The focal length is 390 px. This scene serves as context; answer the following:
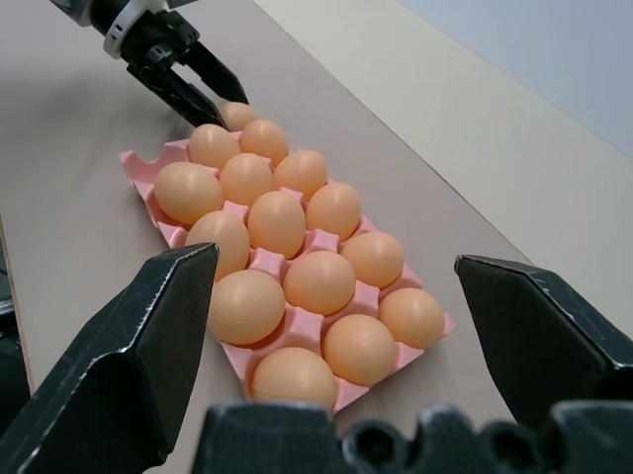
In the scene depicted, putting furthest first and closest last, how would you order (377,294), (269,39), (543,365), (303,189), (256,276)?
(269,39)
(303,189)
(377,294)
(256,276)
(543,365)

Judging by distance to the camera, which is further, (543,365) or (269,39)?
(269,39)

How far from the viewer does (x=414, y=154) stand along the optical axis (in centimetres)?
44.8

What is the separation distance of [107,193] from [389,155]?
283mm

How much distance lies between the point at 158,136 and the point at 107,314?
32.9 cm

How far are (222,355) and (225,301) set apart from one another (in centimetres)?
5.1

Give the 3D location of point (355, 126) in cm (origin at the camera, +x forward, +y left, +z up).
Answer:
(45.7, -5.1, 12.7)

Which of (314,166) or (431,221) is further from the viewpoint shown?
(431,221)

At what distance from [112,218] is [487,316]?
268mm

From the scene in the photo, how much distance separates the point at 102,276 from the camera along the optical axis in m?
0.249

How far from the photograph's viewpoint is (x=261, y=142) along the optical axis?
319 mm

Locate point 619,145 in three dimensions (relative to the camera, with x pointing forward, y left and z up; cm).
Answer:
(58.8, -46.7, 13.6)

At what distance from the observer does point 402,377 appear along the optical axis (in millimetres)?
249

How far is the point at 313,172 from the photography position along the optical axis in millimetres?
301

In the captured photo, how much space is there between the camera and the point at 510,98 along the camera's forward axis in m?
0.644

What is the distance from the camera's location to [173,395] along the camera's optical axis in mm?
70

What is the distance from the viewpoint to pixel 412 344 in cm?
23.2

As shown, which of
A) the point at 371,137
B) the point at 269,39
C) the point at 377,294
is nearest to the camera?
the point at 377,294

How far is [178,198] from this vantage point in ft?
0.807

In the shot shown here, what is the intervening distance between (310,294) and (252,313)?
4.1 centimetres

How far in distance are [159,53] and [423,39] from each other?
0.611 meters

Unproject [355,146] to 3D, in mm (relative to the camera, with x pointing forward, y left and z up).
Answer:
(428, -48, 97)

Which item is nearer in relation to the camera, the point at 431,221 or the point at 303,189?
the point at 303,189
